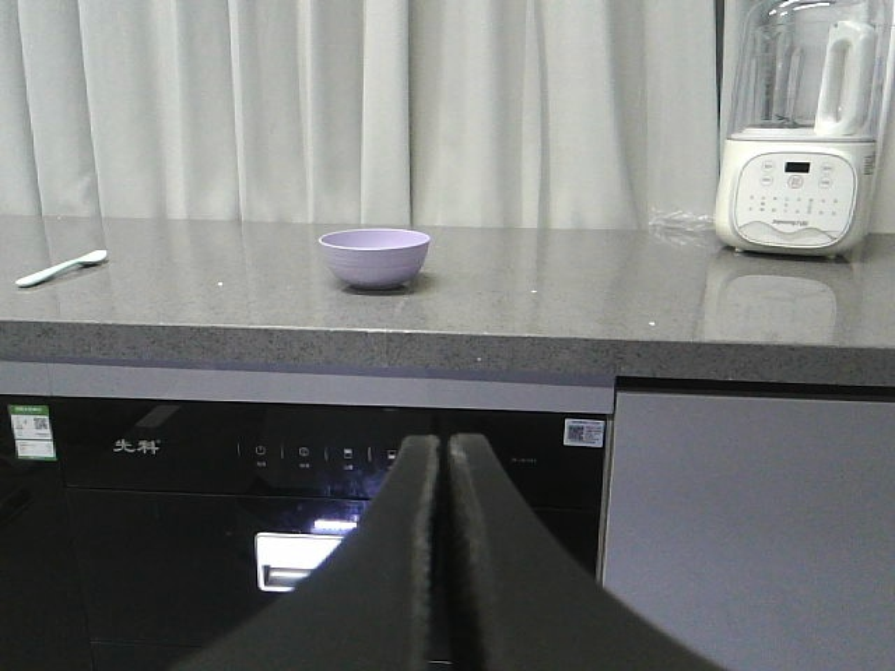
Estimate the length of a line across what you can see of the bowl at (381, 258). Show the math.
Actual size ≈ 11.5 cm
Edges: (325, 258), (424, 258)
Size in the image = 424 - 325 = 99 px
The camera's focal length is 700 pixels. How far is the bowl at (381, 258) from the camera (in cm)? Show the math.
Distance = focal length × actual size / size in the image = 700 × 11.5 / 99 = 81.3 cm
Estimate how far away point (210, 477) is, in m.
0.758
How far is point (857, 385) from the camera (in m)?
0.658
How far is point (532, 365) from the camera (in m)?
0.679
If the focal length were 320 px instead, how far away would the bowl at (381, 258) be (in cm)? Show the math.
Distance = focal length × actual size / size in the image = 320 × 11.5 / 99 = 37.2 cm
